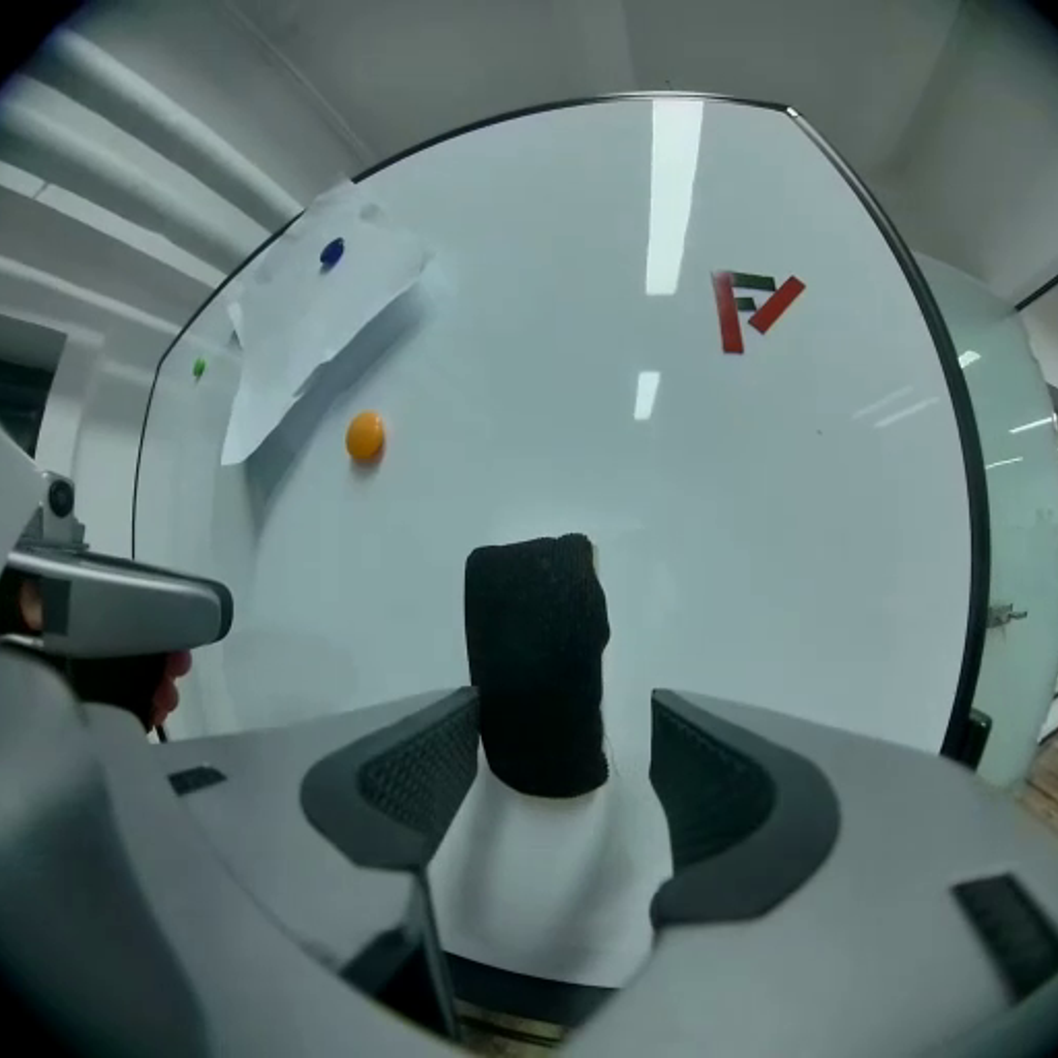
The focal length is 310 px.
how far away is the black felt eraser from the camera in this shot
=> Approximately 4.3 inches.
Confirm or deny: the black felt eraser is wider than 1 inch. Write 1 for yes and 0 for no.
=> 1
